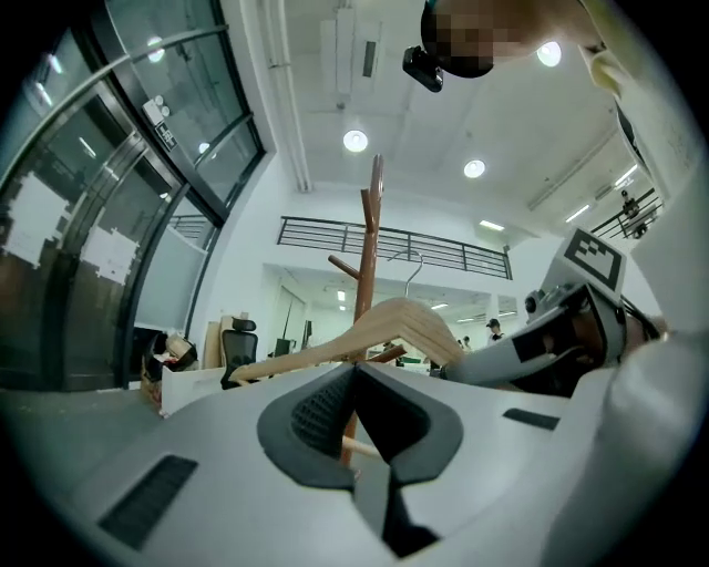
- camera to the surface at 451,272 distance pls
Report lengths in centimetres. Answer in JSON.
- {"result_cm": 373.9}
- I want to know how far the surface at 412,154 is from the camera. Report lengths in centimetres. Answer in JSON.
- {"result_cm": 350.6}
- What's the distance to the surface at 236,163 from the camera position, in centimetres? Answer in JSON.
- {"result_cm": 243.0}
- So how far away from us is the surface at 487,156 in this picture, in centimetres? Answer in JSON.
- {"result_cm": 298.0}
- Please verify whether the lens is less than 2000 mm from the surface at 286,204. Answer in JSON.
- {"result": false}
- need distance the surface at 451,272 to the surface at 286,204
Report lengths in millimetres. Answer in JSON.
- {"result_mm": 4626}
